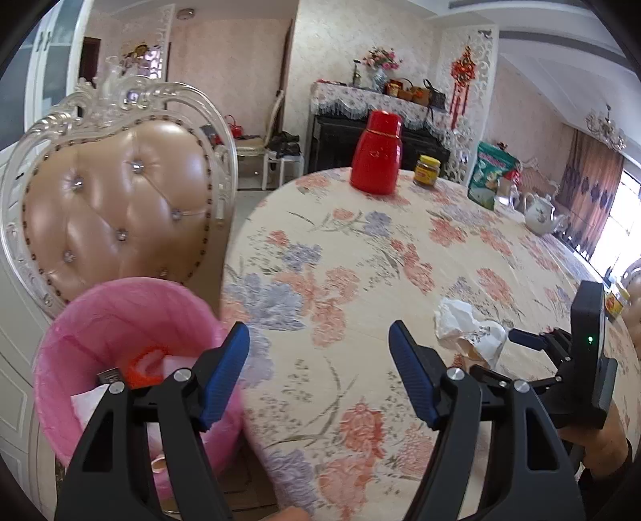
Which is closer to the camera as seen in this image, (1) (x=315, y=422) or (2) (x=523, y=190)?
(1) (x=315, y=422)

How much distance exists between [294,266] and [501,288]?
1.290 ft

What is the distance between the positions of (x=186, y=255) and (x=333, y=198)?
36.6 centimetres

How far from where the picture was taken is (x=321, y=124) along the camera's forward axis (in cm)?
197.8

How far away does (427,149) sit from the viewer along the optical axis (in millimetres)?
2284

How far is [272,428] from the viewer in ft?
0.579

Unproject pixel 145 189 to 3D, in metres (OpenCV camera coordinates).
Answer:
(-0.311, -0.133, 0.349)

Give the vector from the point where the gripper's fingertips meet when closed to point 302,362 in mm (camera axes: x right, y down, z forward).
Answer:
(-17, 65, 107)

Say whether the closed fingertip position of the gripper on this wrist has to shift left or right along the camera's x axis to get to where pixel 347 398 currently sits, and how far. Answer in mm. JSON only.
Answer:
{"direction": "right", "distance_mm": 27}

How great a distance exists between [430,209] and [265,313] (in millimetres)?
563

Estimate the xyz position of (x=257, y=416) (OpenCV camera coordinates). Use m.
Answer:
(-0.054, 0.134, 0.184)

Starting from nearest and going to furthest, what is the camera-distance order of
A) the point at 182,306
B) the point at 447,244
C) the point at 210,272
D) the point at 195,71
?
1. the point at 182,306
2. the point at 447,244
3. the point at 210,272
4. the point at 195,71

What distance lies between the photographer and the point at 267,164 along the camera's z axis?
238.6 centimetres

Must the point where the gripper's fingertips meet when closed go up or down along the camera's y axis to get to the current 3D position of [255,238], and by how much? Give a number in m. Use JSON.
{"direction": "up", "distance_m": 0.078}

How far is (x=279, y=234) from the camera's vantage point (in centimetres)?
42.5

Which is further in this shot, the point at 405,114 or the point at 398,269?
the point at 405,114

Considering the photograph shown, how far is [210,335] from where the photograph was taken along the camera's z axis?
0.660ft

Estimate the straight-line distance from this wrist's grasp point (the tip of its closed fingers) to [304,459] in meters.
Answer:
0.129

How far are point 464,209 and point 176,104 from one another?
33.45 inches

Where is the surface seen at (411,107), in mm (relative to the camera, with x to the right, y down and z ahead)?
(975, -1655, 2108)

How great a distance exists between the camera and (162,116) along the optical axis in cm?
34.8

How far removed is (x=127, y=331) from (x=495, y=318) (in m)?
0.550

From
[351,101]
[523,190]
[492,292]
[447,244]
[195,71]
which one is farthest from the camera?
[523,190]

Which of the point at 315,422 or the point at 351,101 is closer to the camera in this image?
the point at 315,422

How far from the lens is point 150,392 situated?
0.067 meters

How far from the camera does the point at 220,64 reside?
8.433 feet

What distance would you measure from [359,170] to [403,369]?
63.2 cm
